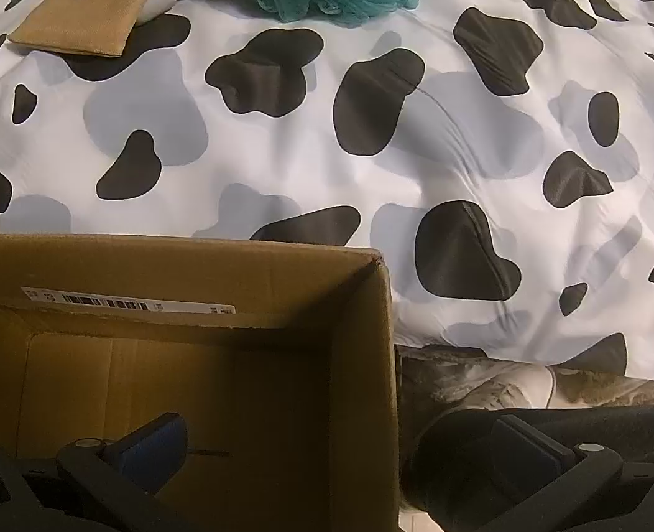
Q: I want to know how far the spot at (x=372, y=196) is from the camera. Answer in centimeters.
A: 25.0
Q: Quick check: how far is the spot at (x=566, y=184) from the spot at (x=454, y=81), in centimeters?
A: 9.1
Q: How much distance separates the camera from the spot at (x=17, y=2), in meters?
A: 0.277
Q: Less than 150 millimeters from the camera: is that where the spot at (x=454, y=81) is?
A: no
